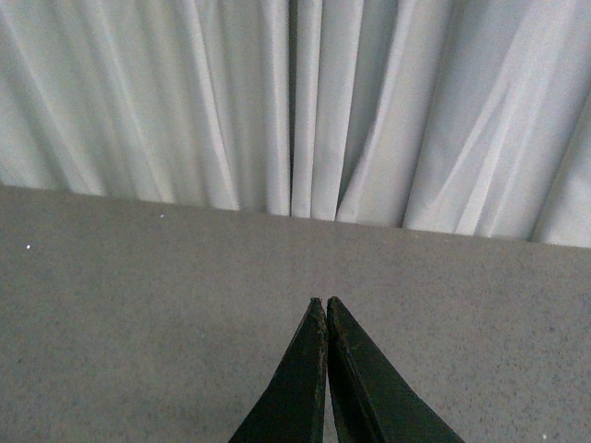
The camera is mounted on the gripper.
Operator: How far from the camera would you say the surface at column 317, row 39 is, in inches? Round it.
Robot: 16 inches.
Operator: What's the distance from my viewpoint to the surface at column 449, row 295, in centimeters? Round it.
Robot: 44 centimeters.
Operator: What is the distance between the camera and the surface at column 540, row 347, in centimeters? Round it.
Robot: 37 centimeters.
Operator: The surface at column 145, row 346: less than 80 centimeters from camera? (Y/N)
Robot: Y.
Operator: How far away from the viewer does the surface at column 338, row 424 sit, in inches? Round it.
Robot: 3 inches.
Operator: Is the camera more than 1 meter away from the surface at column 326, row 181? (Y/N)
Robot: N.
